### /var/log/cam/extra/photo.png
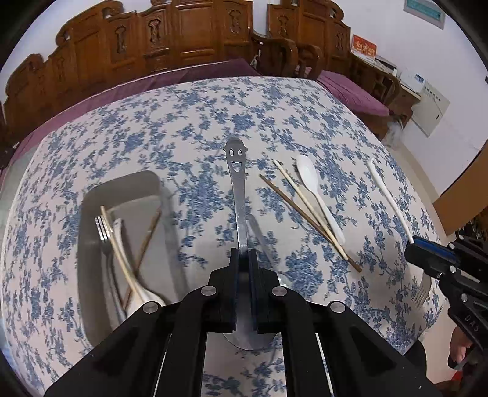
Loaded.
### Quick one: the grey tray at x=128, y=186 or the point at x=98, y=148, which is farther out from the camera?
The point at x=98, y=148

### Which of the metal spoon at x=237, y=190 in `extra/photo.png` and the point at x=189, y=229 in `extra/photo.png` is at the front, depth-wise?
The metal spoon at x=237, y=190 in `extra/photo.png`

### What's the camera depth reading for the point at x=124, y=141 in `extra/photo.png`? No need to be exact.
~320 mm

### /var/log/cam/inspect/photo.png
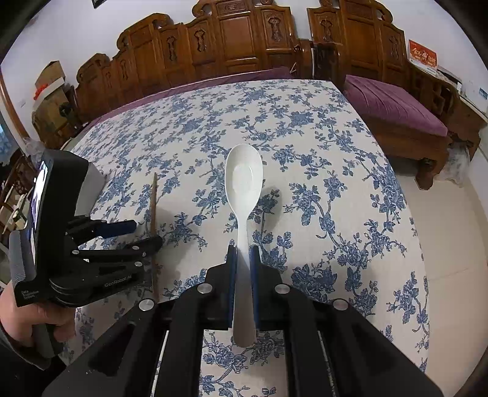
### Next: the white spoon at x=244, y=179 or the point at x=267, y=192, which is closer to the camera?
The white spoon at x=244, y=179

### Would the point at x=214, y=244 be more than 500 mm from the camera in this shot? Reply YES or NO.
NO

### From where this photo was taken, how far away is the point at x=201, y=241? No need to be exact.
~205 mm

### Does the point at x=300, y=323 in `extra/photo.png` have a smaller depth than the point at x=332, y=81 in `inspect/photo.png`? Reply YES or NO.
YES

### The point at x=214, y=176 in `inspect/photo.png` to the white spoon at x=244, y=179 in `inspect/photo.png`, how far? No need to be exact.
~114 mm

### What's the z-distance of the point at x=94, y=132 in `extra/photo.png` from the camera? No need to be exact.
~342 mm

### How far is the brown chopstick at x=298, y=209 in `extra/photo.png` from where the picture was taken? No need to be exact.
~259 mm

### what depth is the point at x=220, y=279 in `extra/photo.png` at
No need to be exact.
~91 mm

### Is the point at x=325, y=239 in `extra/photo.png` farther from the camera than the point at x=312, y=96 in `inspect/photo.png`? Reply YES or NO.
NO

